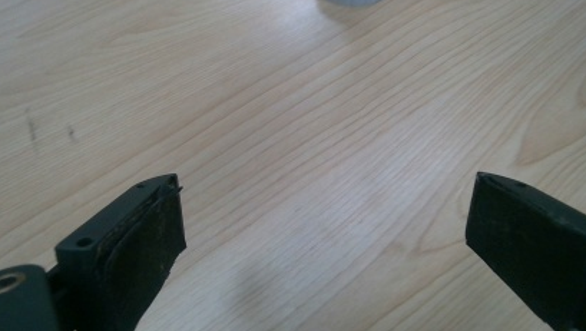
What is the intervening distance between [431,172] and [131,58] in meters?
0.206

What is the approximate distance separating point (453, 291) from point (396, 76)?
0.398 ft

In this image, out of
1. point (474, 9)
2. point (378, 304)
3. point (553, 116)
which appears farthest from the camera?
point (474, 9)

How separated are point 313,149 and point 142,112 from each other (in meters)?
0.108

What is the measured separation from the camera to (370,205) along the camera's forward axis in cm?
15.0

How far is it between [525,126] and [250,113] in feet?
0.490

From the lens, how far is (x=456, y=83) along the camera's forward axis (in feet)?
0.594

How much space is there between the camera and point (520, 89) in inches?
6.91

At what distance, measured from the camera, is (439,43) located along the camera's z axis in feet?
0.648

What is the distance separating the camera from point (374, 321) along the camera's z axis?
0.126m

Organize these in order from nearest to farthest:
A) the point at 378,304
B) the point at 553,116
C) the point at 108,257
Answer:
the point at 108,257 < the point at 378,304 < the point at 553,116

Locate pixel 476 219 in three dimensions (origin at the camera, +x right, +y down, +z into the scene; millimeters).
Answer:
(54, 16, 91)

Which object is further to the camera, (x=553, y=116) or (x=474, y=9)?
(x=474, y=9)

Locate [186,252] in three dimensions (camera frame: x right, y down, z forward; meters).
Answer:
(-0.050, 0.041, 0.146)

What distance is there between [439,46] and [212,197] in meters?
0.166

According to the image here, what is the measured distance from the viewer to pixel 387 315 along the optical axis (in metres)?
0.127

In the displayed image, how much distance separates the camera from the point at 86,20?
0.785 feet

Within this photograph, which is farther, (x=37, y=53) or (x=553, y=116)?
(x=37, y=53)

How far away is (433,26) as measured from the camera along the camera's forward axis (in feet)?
0.674

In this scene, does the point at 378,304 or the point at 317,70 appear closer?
the point at 378,304

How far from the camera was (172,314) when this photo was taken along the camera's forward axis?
13.4 cm

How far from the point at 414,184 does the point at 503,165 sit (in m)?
0.046

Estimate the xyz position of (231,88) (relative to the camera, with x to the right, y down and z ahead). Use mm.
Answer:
(-38, -48, 193)
